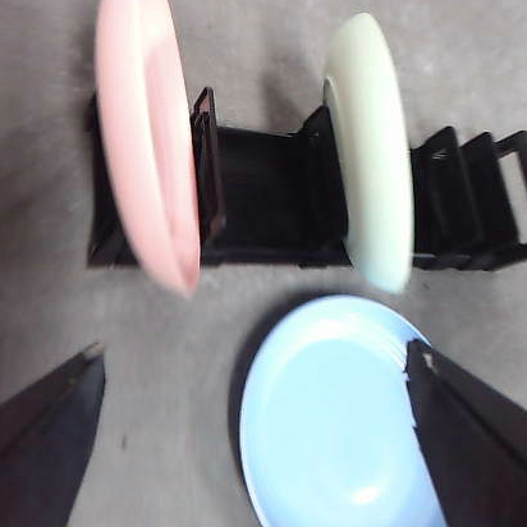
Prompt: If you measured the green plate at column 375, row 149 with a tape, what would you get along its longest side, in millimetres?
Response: 180 millimetres

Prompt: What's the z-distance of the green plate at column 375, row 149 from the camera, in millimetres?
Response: 332 millimetres

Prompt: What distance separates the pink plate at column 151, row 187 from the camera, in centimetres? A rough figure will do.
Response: 27 centimetres

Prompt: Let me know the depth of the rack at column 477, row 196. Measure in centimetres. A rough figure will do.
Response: 54 centimetres

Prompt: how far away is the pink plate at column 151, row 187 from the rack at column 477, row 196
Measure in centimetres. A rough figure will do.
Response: 37 centimetres

